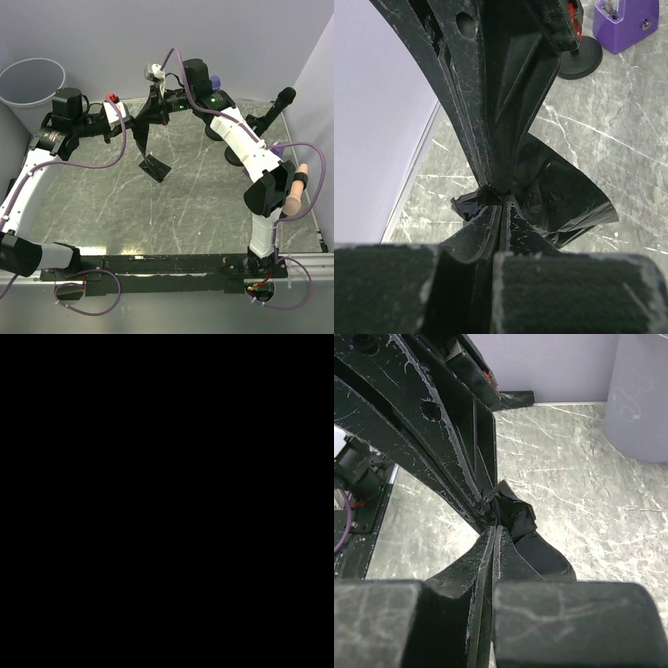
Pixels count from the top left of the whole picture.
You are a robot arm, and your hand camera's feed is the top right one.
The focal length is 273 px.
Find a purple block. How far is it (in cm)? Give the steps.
Pixel: (625, 24)
Edges: (593, 27), (658, 27)
Size in the image = 658 − 593 = 65 px
Actual size ≈ 12.6 cm
Distance from the camera = focal length × actual size / size in the image = 273 × 12.6 / 65 = 52.9 cm
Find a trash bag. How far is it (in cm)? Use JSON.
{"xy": [562, 198], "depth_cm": 17.7}
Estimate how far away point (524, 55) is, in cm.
12.8
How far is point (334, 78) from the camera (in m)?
0.489
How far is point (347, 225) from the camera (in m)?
0.554
